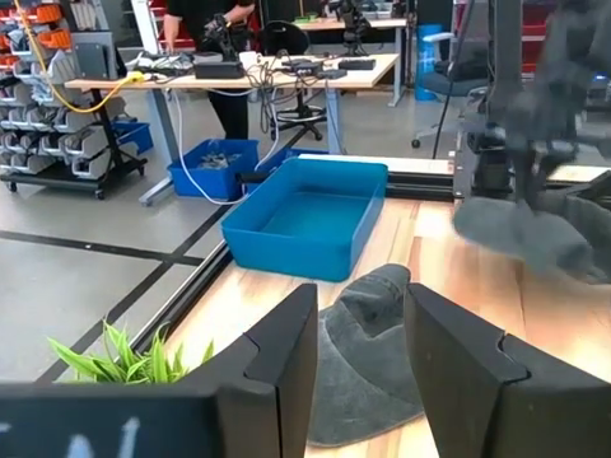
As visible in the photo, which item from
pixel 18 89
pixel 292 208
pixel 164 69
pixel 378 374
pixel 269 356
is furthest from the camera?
pixel 18 89

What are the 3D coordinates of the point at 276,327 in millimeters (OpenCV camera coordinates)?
(-5, 19, 79)

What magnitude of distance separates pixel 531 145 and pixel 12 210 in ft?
10.756

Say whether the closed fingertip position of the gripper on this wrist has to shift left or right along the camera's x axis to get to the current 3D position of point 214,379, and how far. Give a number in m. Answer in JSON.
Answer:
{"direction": "left", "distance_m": 0.029}

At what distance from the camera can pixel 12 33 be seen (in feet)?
7.831

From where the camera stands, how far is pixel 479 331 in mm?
73

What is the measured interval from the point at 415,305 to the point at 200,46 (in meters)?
2.687

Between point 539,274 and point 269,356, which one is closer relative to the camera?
point 269,356

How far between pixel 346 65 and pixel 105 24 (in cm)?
154.4

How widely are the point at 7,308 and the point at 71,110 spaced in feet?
4.065

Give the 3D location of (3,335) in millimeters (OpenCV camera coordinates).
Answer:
(-1278, 450, 1787)

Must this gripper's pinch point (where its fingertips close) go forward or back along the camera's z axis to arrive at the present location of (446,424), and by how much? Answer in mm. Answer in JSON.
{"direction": "back", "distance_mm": 33}

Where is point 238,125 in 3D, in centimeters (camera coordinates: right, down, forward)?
(-45.8, -71.6, 287.3)

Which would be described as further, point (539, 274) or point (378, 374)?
point (539, 274)

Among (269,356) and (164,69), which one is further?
(164,69)

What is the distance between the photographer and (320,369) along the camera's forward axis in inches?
15.12

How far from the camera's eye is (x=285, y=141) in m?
3.241

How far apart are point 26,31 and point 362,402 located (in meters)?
2.707

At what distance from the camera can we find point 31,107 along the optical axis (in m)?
2.653

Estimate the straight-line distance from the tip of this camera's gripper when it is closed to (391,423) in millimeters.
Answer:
304

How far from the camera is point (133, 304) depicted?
6.171ft

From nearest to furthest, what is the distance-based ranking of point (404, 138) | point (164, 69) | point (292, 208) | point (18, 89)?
point (292, 208) < point (164, 69) < point (18, 89) < point (404, 138)

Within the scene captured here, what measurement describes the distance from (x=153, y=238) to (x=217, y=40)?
120.8 cm

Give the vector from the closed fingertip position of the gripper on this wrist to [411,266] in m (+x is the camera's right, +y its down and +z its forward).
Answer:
(0.129, 0.031, 0.445)

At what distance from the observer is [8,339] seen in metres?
1.768

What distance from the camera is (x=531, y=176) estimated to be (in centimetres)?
43.7

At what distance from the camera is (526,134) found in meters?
0.405
